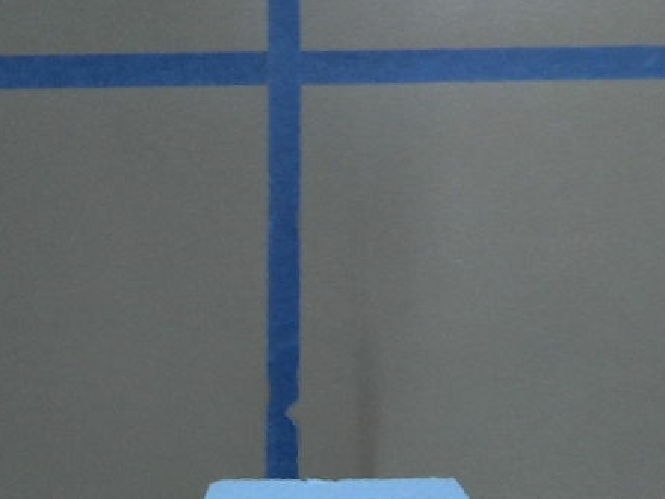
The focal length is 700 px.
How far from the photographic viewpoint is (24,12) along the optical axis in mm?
208

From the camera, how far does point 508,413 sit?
212 millimetres

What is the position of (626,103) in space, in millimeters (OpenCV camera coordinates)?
(88, -44, 218)

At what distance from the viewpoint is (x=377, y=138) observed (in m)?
0.213

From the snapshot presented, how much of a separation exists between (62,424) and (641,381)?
0.174m

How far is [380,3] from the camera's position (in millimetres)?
214

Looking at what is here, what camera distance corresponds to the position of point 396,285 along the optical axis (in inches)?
8.31

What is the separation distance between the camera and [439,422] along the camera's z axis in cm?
21.0

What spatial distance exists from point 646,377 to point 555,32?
10.7 centimetres

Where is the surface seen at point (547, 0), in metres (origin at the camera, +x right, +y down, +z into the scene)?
(0.064, -0.074, 0.217)

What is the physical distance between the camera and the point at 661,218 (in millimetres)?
217

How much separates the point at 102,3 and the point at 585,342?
6.99 inches

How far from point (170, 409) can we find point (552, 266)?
0.123 meters

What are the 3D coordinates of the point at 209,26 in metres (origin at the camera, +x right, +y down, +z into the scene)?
(-0.037, -0.067, 0.211)

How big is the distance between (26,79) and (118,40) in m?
0.030

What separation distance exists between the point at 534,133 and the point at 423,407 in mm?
89

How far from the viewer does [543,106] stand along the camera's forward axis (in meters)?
0.216

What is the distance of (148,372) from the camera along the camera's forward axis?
0.673 feet
